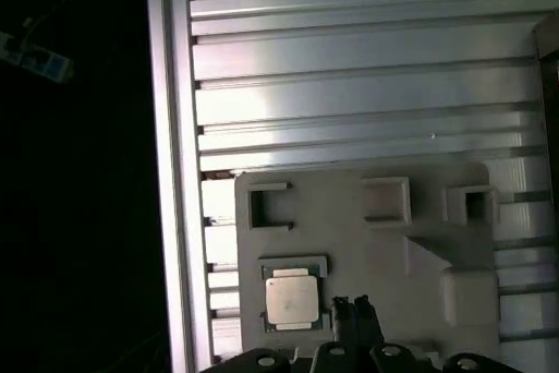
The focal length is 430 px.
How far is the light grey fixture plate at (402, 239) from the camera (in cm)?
36.4
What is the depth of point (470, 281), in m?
0.226
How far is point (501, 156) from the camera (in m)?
0.373
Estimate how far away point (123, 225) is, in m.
1.186
